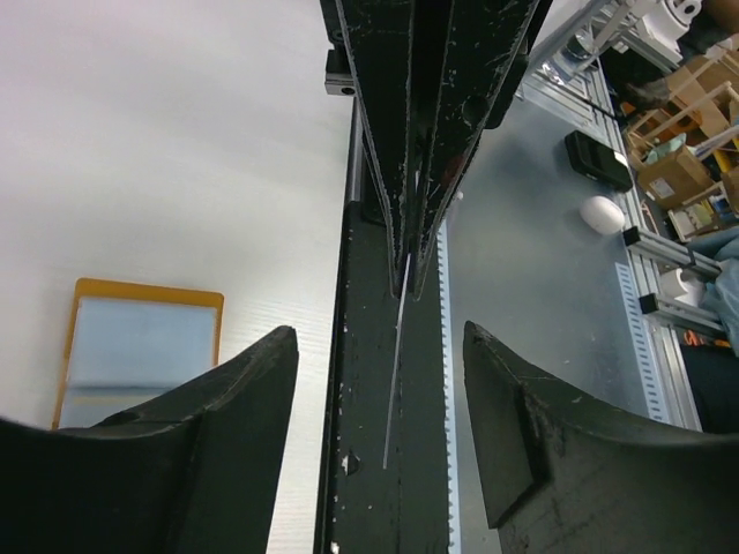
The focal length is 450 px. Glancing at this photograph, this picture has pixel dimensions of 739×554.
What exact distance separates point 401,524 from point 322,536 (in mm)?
73

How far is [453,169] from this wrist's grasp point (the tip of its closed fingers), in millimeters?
61

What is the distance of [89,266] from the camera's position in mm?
344

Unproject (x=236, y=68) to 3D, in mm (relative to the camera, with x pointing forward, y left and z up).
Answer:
(490, 153, 229)

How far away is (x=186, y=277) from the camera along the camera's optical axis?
0.379m

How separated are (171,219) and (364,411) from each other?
241mm

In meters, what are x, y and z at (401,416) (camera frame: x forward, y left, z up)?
(0.429, -0.025, -0.132)

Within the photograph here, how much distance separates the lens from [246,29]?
0.520m

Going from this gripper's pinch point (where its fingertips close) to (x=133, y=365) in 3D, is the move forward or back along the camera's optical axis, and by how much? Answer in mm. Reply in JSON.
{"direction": "forward", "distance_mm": 174}

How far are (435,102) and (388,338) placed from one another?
0.336 metres

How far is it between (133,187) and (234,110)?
14.3cm

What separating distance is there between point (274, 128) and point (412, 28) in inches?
15.53

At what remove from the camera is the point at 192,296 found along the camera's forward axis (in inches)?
14.10

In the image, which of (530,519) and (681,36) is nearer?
(530,519)

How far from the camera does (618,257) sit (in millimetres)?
744

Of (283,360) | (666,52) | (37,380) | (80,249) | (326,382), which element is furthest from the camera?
(666,52)

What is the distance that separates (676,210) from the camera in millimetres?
3017

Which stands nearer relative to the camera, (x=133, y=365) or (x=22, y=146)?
(x=133, y=365)

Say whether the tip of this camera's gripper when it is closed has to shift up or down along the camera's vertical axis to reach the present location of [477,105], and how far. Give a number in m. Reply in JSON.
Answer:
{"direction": "up", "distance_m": 0.072}

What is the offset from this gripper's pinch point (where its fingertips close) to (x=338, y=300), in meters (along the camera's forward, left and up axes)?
(0.300, 0.037, -0.004)

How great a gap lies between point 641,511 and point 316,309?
0.388 meters

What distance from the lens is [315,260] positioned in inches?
17.73

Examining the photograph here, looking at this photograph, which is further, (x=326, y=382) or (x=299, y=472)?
(x=326, y=382)

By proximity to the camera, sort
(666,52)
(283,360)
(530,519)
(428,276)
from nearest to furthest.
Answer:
(530,519) → (283,360) → (428,276) → (666,52)

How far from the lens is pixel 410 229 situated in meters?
0.166

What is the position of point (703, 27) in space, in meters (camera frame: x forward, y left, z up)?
(1.188, -0.873, 0.667)

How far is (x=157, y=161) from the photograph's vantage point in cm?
40.4
